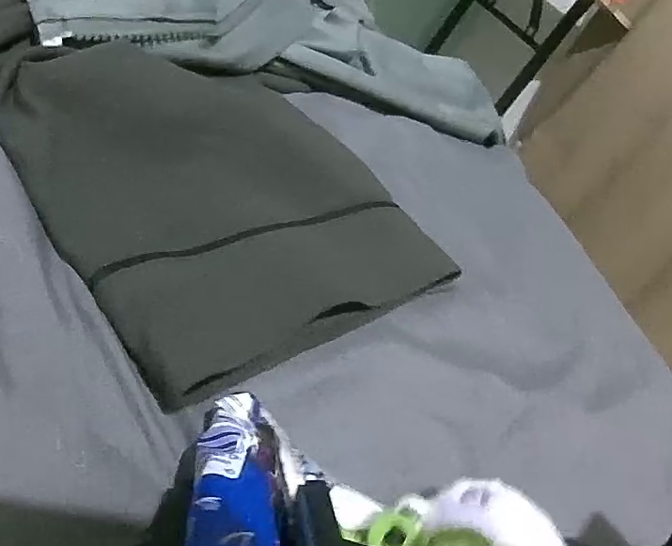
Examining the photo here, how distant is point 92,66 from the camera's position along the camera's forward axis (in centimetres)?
15.6

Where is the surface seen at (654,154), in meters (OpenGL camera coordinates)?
(0.938, 0.371, -1.515)

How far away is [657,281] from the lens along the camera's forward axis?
1.627 metres

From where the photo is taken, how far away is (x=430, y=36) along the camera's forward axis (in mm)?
1976

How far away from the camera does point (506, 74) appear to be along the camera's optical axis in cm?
187.6

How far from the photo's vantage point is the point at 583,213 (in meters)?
1.684

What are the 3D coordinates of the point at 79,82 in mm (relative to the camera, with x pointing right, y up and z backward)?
(-69, 56, -148)

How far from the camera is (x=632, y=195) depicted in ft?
5.185

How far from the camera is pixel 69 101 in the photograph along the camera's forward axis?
144 millimetres

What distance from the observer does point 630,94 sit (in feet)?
5.106

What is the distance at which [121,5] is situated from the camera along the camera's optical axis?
17.6 centimetres

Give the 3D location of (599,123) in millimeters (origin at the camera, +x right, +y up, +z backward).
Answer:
(816, 477, -1642)
